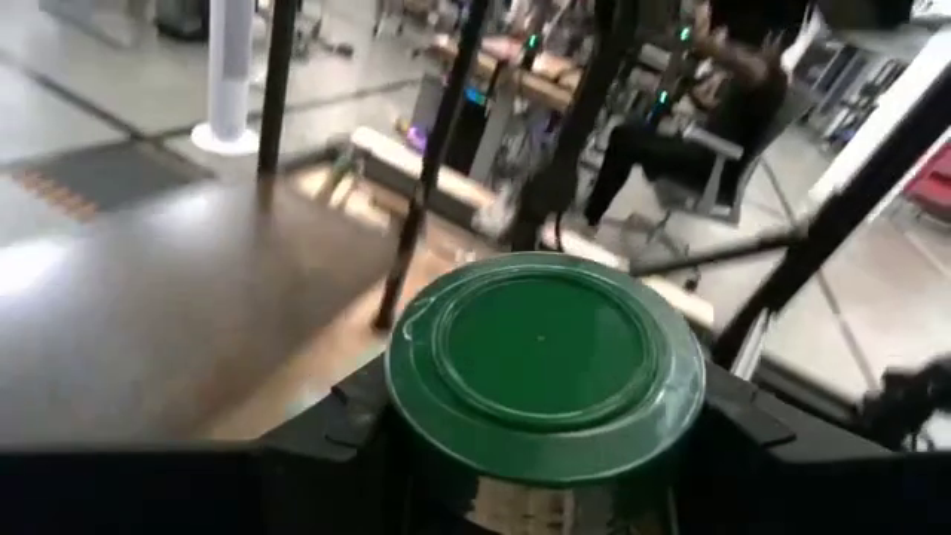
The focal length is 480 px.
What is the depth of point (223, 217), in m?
0.49
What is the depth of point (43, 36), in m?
2.49
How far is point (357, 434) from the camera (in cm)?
6.4
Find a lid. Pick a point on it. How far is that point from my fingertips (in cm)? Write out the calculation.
Where the fingertips would meet: pixel (523, 356), depth ≈ 11.0 cm
Lid: pixel (546, 358), depth ≈ 6.5 cm
Ahead = object depth - fingertip depth = 6.5 - 11.0 = -4.5 cm
Right of the fingertips ≈ -0.1 cm
Down from the fingertips ≈ -0.7 cm
Total distance = √(ahead² + right² + down²) = √((-4.5)² + (-0.1)² + (-0.7)²) = 4.6 cm
